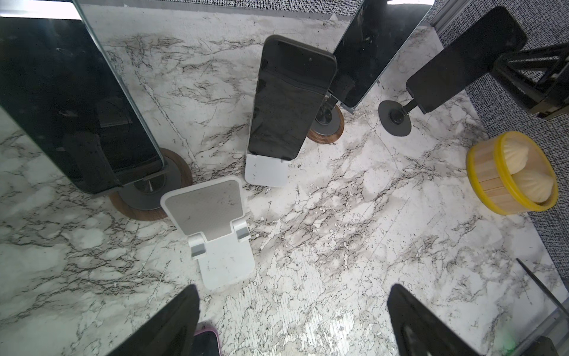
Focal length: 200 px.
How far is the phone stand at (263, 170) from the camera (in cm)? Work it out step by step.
Actual size: about 6.5 cm
Edge pixels: (245, 167), (287, 175)
Apparent size = sqrt((287 - 245)^2 + (175 - 167)^2) = 43 px
Depth = focal length * actual size / apparent size = 200 * 6.5 / 43 = 30.2 cm
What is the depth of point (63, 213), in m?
0.232
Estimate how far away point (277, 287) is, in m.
0.274
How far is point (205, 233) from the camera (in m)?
0.217
